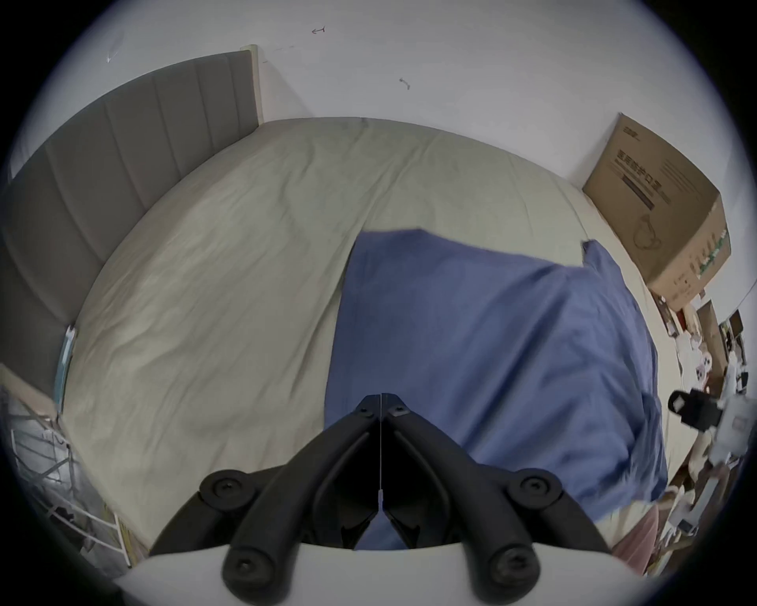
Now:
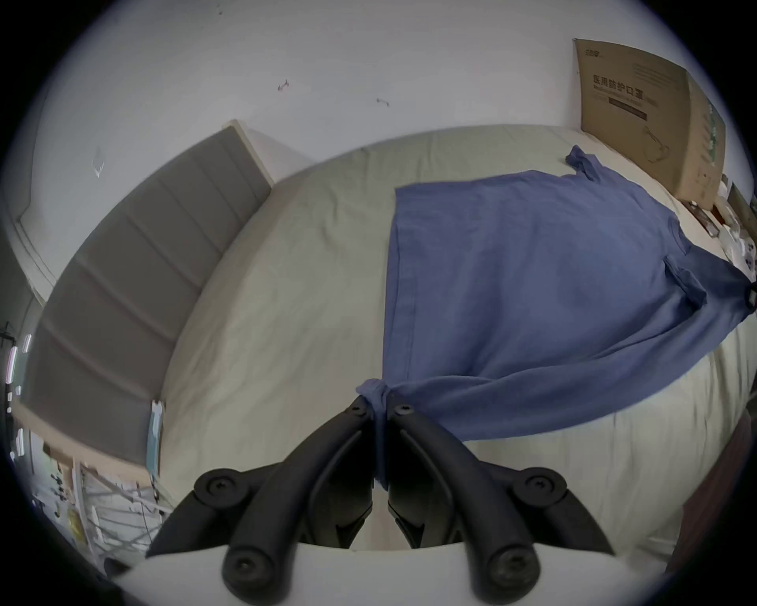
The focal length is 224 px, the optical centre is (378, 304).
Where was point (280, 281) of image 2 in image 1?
[220, 225]
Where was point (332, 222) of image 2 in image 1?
[298, 179]
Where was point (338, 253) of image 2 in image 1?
[290, 214]
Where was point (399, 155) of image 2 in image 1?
[397, 138]
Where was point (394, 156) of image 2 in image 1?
[392, 136]
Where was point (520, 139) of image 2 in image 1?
[522, 171]
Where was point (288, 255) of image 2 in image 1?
[239, 199]
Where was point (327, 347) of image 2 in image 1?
[240, 316]
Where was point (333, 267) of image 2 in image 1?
[278, 227]
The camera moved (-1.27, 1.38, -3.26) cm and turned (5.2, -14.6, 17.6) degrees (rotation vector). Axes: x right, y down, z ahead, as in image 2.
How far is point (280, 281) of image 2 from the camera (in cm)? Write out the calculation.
Same point in image 1: (220, 225)
Lens distortion: too large to triangulate
Depth ≈ 36.6 cm
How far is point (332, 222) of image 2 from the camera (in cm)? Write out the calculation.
Same point in image 1: (298, 179)
Lens distortion: too large to triangulate
Depth ≈ 43.0 cm
